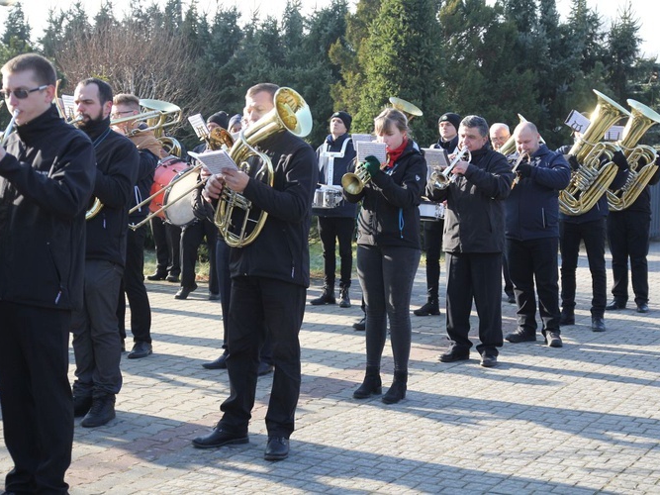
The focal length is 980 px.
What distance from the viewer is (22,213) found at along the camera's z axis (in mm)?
4541

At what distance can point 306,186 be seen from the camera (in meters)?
5.58

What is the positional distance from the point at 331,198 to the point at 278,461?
203 inches

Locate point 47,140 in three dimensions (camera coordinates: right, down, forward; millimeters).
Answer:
(-1339, -508, 4645)

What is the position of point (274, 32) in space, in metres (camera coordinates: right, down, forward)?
(-1.86, -7.23, 32.84)

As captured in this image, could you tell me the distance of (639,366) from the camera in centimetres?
831

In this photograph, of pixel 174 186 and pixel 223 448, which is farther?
pixel 174 186

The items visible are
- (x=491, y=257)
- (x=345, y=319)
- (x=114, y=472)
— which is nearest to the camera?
(x=114, y=472)

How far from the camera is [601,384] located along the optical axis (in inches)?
301

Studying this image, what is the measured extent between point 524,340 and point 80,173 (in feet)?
19.2

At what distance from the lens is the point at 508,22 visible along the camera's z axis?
24608 mm

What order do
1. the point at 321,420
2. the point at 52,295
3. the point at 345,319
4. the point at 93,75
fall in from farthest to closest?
the point at 93,75
the point at 345,319
the point at 321,420
the point at 52,295

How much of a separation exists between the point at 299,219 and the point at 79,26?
2921cm

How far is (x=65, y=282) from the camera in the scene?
4.58 metres

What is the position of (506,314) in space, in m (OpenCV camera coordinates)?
(1.99, 0.76, 11.04)

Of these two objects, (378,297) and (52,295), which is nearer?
(52,295)

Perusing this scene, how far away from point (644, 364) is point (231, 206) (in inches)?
175

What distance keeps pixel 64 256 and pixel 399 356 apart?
3.06 metres

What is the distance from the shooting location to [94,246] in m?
6.21

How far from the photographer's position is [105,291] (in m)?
6.28

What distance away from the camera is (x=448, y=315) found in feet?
27.8

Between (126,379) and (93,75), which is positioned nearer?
(126,379)

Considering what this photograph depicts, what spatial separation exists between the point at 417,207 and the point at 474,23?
17808 mm
